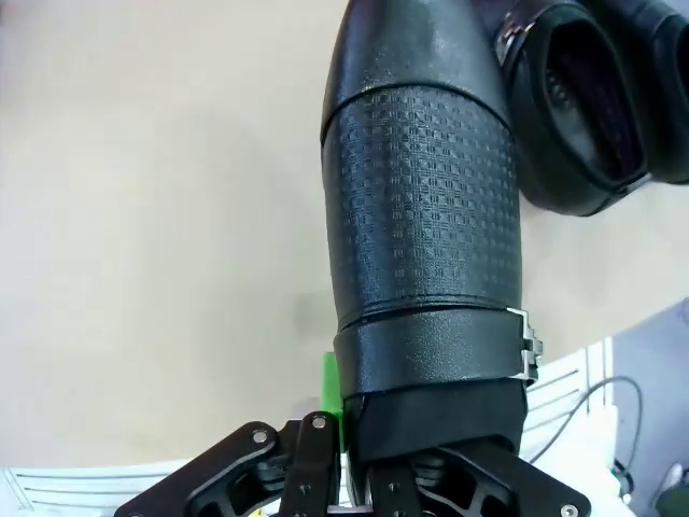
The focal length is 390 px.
How far back from the lens is point (x=11, y=280)?
1: 181 millimeters
2: 270 millimeters
=> 2
Is point (x=245, y=25) nearer to the camera than point (x=423, y=341), or the other way round?
1: point (x=423, y=341)
2: point (x=245, y=25)
=> 1
Is point (x=566, y=182) at less than 300 millimeters from the camera?
1: Yes
2: No
=> 1
Could you estimate how far point (x=532, y=223) is from the camera?
1: 1039 millimeters
2: 538 millimeters
3: 278 millimeters
=> 3
Say the depth of point (x=450, y=126).
1: 210 millimeters
2: 107 millimeters
=> 2
